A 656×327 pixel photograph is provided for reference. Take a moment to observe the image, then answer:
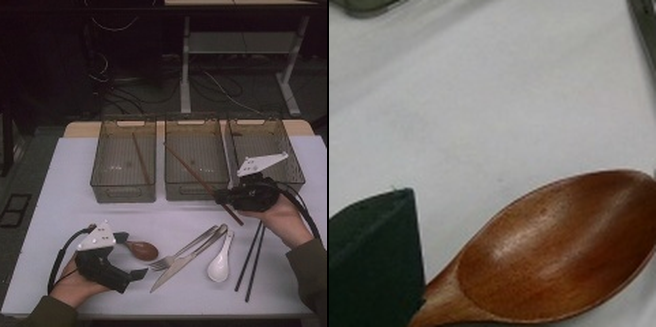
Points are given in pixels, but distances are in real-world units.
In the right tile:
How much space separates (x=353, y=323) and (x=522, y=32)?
17.7 centimetres

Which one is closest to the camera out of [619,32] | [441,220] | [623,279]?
[623,279]

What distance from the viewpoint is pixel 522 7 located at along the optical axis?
236 millimetres

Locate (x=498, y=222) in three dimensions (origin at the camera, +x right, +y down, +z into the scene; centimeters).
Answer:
(0.2, 1.8, 14.0)

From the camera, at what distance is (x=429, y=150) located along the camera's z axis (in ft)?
0.576

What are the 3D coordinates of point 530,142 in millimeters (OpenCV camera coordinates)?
(15, -8, 176)

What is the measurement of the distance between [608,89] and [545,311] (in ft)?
0.355

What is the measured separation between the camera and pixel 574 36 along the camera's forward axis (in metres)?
0.220

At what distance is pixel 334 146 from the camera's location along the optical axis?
179 mm

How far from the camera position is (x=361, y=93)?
196 mm

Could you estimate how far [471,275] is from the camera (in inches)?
5.11

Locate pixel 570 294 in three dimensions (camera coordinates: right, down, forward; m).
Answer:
(0.022, 0.036, 0.125)

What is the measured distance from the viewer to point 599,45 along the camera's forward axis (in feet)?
0.707

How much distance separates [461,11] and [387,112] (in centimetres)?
7.4

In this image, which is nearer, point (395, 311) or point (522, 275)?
point (395, 311)

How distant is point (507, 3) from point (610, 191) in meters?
0.135

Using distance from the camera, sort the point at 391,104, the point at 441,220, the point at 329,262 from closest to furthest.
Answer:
the point at 329,262, the point at 441,220, the point at 391,104

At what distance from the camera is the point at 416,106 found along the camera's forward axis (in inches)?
7.52

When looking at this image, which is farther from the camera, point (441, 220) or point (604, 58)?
point (604, 58)

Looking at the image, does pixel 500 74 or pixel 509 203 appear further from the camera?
pixel 500 74

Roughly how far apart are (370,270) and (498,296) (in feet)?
0.197

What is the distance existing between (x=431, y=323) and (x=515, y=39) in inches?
5.54

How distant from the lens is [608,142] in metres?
0.175
